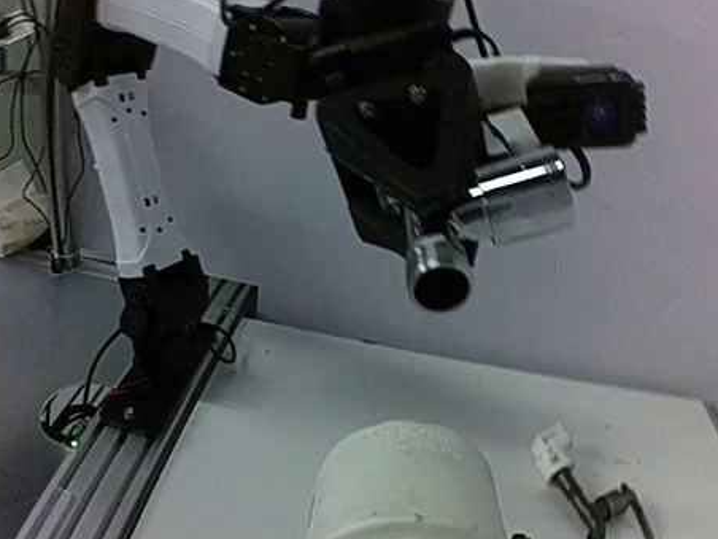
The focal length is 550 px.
Estimate the real-world distance between the fitting at (402, 530) and the point at (550, 369). (Unit: mm) Tell me briefly.
Looks like 730 mm.
From where this photo was taken, how far away is the point at (278, 504)? (Unit: mm) Tell me briefly.
It's about 489 mm away.
Do you think the point at (439, 18) or the fitting at (402, 530) is closer to the camera? Tell me briefly.
The fitting at (402, 530) sits closer.
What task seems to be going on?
A robot arm seems to be holding a shiny metal pipe-like part above a white table.
Find the depth of the point at (116, 159). (Unit: mm) Tell me briefly.
Its depth is about 475 mm.
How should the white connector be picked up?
Grip it by its plastic body rather than pulling on its dark wires.
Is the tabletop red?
No, the tabletop is white.
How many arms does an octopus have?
An octopus has eight arms.
